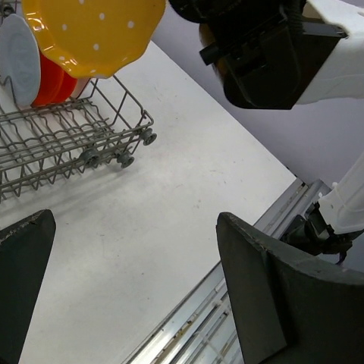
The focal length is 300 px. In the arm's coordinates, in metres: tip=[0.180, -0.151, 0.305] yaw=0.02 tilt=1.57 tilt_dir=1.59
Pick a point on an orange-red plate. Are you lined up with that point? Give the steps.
Orange-red plate: at (55, 75)
Where the gripper would land, going straight down: (47, 339)
Gap right in the image: about -0.082 m, ignoring height (the point only appears right of the landing spot because of the viewpoint)
Gap up in the image: about 0.379 m
Image right, in the arm's axes = (cos(yaw), sin(yaw)) = (cos(0.02), sin(0.02)) = (1.000, 0.020)
Image up, in the arm's axes = (-sin(yaw), cos(yaw)) = (-0.020, 1.000)
Move = gap right * image right + gap up * image up = -0.082 * (1.000, 0.020) + 0.379 * (-0.020, 1.000) = (-0.090, 0.377) m
Goal = tip + move = (0.180, -0.151) + (-0.090, 0.377) = (0.090, 0.226) m
Distance to move = sqrt((-0.090)^2 + 0.377^2) = 0.388 m
Lined up (within 0.02 m)? 0.388 >= 0.02, so no
